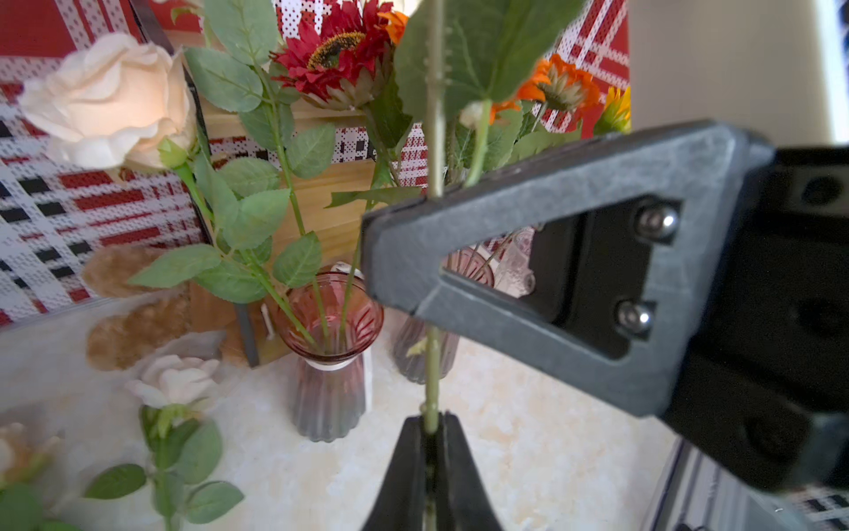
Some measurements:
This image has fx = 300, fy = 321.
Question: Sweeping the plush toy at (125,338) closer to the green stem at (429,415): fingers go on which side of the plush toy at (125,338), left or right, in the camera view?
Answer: left

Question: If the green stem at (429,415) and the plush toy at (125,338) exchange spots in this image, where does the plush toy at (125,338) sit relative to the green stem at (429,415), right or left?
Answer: right

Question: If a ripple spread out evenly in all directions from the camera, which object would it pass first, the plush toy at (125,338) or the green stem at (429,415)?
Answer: the green stem

